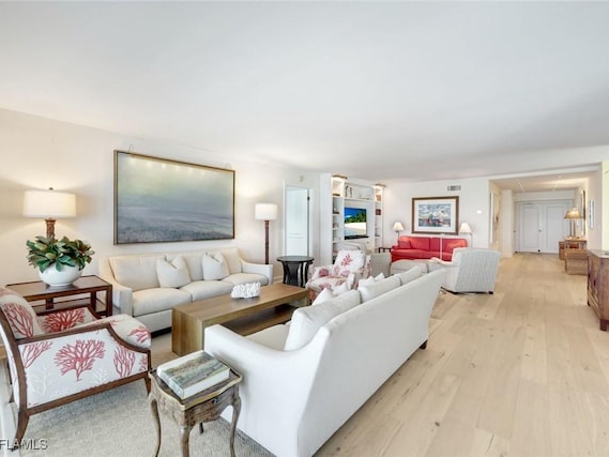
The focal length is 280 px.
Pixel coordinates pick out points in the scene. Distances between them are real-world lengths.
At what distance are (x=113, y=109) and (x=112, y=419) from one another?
2.64 m

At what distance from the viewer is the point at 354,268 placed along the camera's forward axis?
4.23m

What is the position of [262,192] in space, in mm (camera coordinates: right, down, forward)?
(-766, -678, 5267)

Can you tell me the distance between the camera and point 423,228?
7749mm

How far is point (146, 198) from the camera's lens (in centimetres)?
383

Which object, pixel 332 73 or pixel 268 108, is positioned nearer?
pixel 332 73

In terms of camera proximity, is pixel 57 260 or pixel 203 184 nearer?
pixel 57 260

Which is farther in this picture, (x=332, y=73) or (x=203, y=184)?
(x=203, y=184)

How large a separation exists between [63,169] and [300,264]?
3423 mm

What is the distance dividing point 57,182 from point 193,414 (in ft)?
10.5

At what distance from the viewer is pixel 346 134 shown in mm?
3469

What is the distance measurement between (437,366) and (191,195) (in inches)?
149

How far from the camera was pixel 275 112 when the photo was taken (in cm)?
282

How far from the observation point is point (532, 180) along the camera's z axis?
266 inches

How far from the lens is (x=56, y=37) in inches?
68.6

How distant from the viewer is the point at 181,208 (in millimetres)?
4168

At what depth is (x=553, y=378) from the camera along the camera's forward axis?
7.13 feet

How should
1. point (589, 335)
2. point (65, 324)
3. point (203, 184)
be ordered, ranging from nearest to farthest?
point (65, 324)
point (589, 335)
point (203, 184)

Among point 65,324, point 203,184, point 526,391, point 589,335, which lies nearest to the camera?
point 526,391

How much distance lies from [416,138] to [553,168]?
4.22 m

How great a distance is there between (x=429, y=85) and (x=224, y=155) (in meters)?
3.36

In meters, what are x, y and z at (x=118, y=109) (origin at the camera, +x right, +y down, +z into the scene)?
(-1.81, -1.16, 2.82)

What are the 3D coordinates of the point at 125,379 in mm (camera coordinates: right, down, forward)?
(-1216, 1030, 1972)
